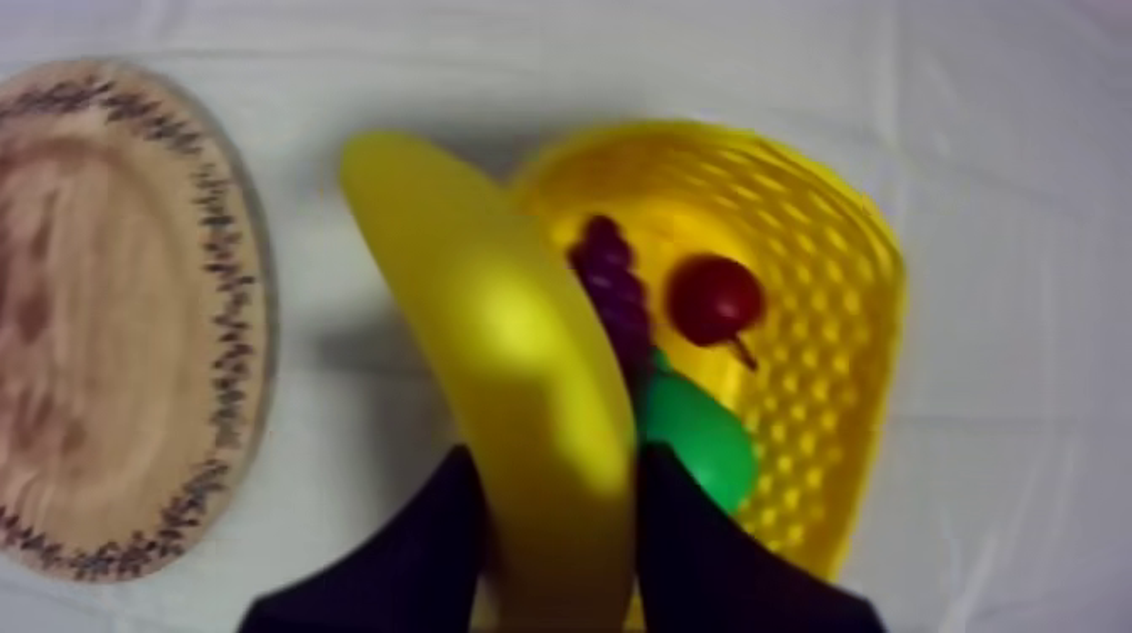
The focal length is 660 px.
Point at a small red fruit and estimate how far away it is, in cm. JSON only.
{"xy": [715, 298], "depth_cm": 31.1}
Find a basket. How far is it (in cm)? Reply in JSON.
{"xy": [824, 253], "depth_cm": 30.0}
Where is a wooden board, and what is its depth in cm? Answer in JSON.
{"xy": [117, 303], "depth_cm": 28.7}
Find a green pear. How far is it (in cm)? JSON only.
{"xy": [694, 436], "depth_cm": 29.6}
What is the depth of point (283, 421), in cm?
31.0
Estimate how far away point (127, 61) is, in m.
0.280
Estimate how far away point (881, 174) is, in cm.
36.2
